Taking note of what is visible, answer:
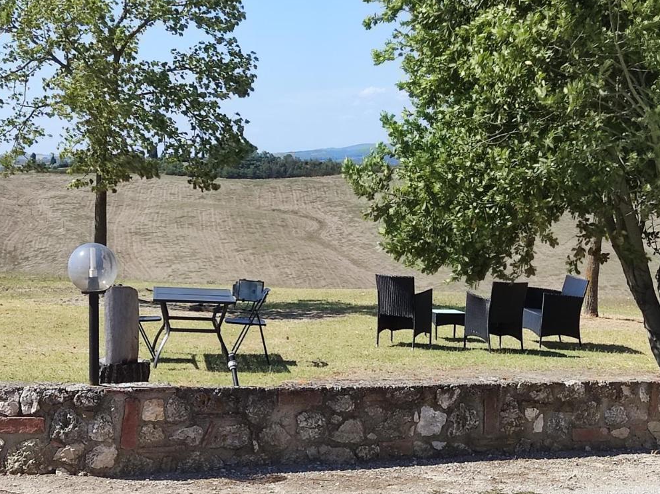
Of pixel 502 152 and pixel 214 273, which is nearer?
pixel 502 152

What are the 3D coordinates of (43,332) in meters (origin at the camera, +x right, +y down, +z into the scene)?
(-4.01, 1.19, 13.07)

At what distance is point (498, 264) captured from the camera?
10.1m

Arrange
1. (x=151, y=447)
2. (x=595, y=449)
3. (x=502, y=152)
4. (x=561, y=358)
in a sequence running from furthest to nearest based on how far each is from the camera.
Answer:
(x=561, y=358), (x=502, y=152), (x=595, y=449), (x=151, y=447)

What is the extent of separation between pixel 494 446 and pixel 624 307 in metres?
16.7

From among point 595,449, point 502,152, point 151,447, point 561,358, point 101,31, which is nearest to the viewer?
point 151,447

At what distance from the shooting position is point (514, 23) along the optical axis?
8005mm

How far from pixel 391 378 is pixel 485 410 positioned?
3276 millimetres

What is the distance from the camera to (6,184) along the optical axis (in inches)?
1624

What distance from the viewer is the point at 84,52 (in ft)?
67.4

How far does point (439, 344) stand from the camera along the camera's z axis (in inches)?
524

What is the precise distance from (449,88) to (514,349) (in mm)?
4532

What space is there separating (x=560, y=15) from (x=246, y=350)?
603 centimetres

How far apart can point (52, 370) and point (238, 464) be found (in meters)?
3.96

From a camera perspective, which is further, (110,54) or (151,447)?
(110,54)

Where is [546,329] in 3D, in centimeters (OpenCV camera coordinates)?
(302, 115, 1309)

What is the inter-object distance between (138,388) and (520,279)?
20354mm

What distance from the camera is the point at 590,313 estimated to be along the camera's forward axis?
1881 cm

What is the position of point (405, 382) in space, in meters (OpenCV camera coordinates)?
(0.57, 1.02, 7.03)

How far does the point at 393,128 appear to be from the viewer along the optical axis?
1078 cm

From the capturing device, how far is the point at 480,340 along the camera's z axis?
14.0 m

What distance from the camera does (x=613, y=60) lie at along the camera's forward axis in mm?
7865

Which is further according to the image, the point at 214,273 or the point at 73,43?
the point at 214,273
